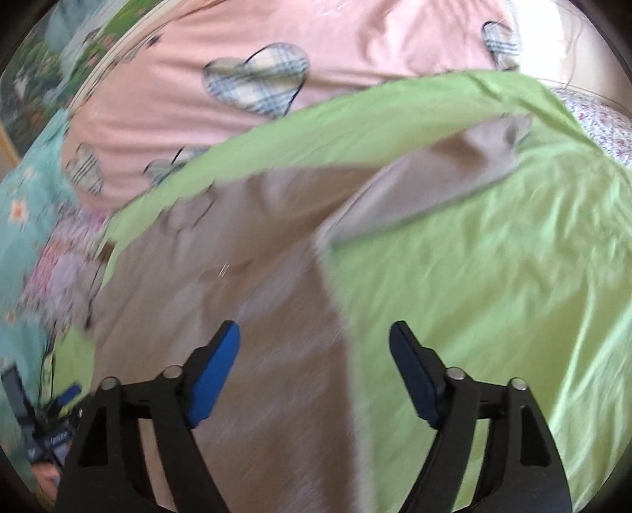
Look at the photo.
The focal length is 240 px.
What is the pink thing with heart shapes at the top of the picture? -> It looks like a pillow or bedding with plaid hearts on it.
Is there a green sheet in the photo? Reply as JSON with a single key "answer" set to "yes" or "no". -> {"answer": "yes"}
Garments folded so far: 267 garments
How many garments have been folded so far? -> 267 garments
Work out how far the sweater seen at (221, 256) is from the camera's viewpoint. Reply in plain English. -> The range from the camera to the sweater seen at (221, 256) is 31.8 centimeters.
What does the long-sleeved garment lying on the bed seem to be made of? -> It seems to be made of soft knitted fabric.
